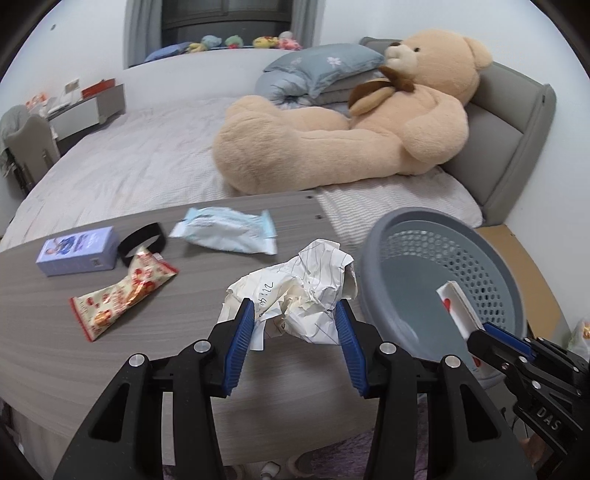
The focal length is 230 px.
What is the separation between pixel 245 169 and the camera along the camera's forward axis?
0.381 metres

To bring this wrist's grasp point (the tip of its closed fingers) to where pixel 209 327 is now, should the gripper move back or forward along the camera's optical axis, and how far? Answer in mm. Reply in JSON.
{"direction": "forward", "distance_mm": 52}

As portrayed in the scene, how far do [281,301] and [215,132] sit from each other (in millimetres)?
869

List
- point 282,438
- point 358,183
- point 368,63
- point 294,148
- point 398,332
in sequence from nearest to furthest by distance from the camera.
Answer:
point 282,438, point 398,332, point 294,148, point 358,183, point 368,63

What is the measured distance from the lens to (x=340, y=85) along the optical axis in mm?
858

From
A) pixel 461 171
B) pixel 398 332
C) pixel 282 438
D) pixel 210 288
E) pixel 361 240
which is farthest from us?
pixel 461 171

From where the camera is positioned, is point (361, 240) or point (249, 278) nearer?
point (249, 278)

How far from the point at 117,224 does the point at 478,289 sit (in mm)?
578

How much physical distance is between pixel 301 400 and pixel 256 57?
1.822m

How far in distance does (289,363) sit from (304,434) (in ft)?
0.206

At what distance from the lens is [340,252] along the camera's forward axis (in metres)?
0.121

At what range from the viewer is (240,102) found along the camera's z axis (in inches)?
22.61

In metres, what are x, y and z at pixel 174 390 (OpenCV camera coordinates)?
(-0.037, 0.043, 0.051)

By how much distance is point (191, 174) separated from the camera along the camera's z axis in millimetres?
535

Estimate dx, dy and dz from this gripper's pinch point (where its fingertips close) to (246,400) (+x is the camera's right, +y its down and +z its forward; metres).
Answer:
(-0.038, 0.084, 0.013)

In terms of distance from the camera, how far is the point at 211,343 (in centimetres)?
7.7

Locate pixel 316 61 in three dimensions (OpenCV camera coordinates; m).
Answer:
(0.097, -0.868, 0.791)

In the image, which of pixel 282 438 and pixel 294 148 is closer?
pixel 282 438

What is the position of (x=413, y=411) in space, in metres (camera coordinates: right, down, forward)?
(0.034, 0.047, 0.045)

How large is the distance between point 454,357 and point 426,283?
352 millimetres

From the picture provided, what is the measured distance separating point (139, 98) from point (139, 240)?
170.3cm

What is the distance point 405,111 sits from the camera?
0.564m

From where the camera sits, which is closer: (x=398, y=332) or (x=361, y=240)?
(x=398, y=332)

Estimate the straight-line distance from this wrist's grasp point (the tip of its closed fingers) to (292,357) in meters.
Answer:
0.071

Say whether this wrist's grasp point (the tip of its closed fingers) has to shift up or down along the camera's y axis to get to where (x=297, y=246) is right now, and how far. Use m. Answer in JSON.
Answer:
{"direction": "up", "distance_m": 0.035}

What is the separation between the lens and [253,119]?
351mm

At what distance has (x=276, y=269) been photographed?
13.2 cm
